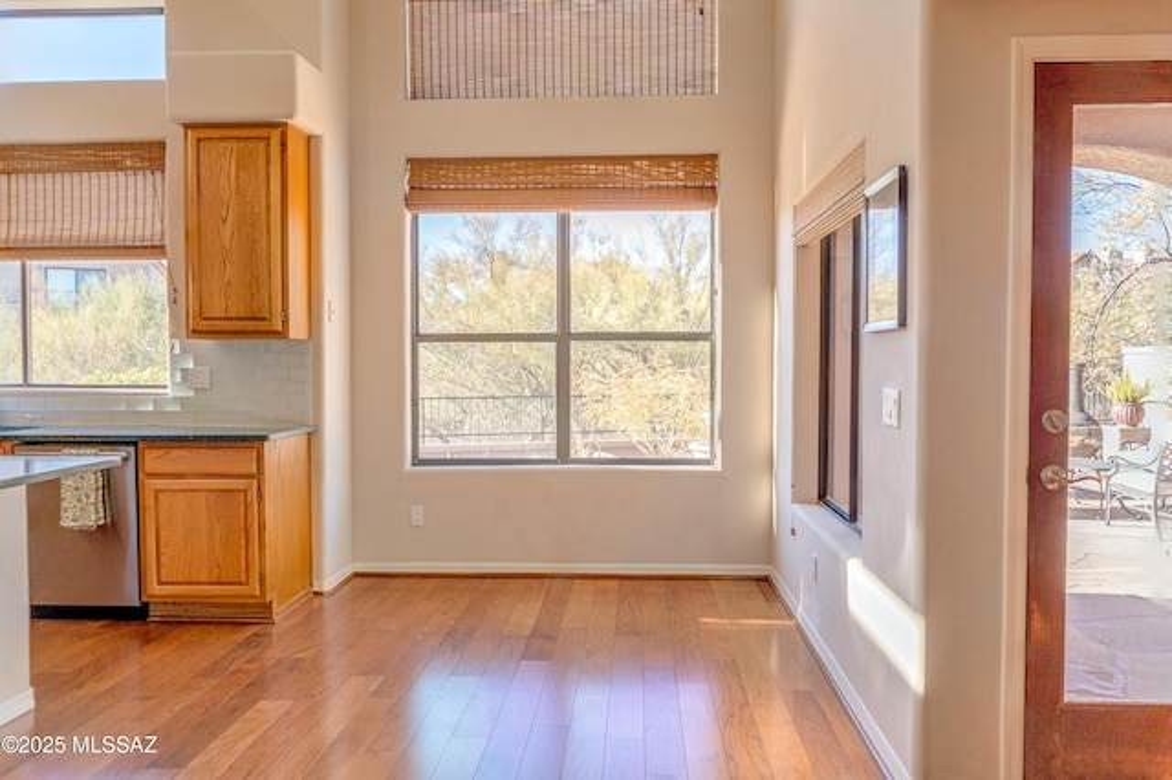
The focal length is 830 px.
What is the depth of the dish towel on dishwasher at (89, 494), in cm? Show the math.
Edge pixels: (86, 448), (85, 531)
Real size ≈ 38.3 cm
Size in the image = √((86 - 85)² + (531 - 448)²) = 83 px
Distance = focal length · real size / size in the image = 830 · 38.3 / 83 = 383.0 cm
